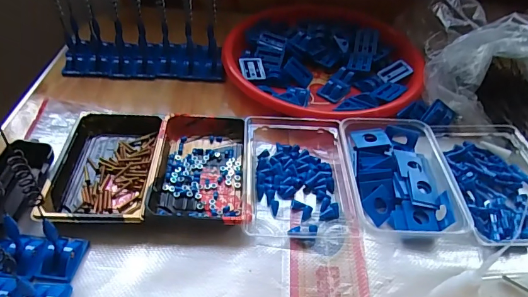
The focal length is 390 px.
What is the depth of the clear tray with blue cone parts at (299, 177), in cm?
46.1
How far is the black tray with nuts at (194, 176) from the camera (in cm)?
45.6
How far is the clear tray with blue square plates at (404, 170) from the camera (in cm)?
45.0
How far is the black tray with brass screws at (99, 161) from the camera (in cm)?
44.7
